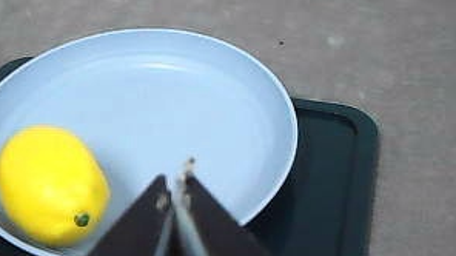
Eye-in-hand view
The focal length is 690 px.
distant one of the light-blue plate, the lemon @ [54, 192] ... light-blue plate
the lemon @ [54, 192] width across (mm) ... 66
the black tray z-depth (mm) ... 380
